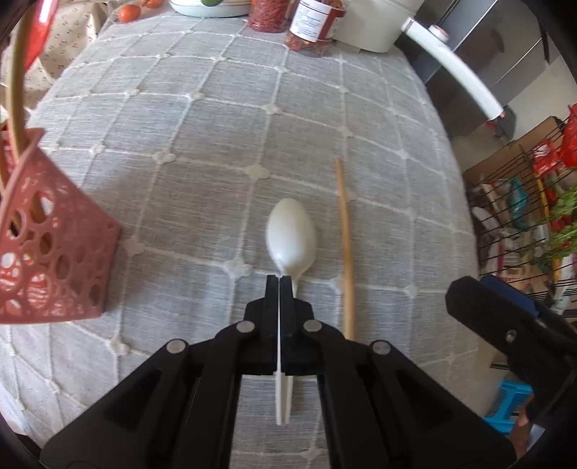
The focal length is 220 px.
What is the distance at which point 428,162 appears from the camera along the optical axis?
0.686 feet

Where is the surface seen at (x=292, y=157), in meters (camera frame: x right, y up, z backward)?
(0.010, 0.054, -0.168)

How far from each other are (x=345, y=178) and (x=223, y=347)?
15.3 centimetres

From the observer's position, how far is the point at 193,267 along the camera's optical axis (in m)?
0.129

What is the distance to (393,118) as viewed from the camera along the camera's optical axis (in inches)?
8.54

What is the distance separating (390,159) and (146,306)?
0.784ft

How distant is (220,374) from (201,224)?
10.1 cm

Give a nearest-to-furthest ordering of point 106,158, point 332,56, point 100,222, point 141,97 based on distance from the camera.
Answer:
point 100,222
point 106,158
point 141,97
point 332,56

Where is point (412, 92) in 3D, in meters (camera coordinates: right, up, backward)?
(0.208, 0.208, -0.251)

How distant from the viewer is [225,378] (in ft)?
0.173

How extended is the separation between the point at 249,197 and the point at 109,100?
184 millimetres

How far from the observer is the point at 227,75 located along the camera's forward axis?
181 millimetres

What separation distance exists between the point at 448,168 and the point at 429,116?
0.091 meters

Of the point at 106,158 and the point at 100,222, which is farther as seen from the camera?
the point at 106,158

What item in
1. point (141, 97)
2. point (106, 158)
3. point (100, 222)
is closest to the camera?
point (100, 222)

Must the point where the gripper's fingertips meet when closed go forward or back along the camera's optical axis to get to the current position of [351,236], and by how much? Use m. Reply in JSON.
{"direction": "forward", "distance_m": 0.029}

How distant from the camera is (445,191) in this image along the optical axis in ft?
0.667

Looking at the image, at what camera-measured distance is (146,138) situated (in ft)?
0.476

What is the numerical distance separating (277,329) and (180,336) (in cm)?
7.5

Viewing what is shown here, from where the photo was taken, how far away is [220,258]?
13.5cm

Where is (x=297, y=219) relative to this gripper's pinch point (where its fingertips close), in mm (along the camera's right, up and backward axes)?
(12, 39, -12)

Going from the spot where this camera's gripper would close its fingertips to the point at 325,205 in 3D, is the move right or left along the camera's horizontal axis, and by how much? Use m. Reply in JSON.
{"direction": "right", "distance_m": 0.035}

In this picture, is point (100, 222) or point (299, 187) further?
point (299, 187)

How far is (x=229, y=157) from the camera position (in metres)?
0.156

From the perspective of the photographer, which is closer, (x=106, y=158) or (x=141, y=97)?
(x=106, y=158)

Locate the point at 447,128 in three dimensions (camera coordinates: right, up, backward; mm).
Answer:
(693, 405, -649)

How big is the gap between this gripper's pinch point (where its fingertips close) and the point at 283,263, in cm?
1.4
